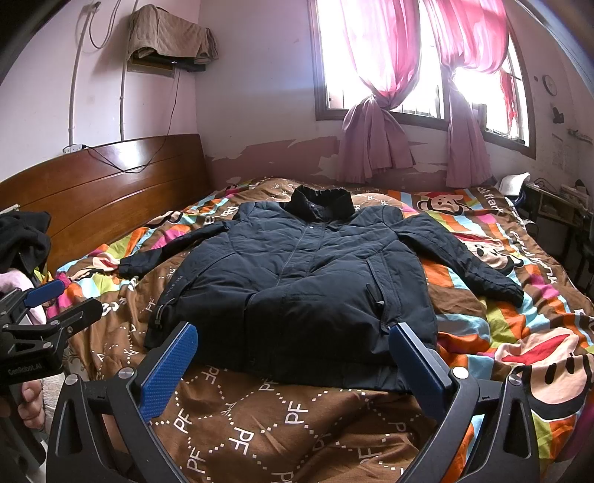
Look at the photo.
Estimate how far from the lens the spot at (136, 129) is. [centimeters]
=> Roughly 90.6cm from the viewpoint.
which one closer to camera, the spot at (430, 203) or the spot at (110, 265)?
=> The nearer one is the spot at (110, 265).
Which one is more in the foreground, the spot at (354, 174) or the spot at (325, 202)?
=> Closer: the spot at (325, 202)
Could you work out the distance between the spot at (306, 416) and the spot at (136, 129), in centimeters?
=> Around 145.9cm.
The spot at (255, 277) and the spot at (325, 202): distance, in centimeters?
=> Roughly 46.4cm in a straight line.
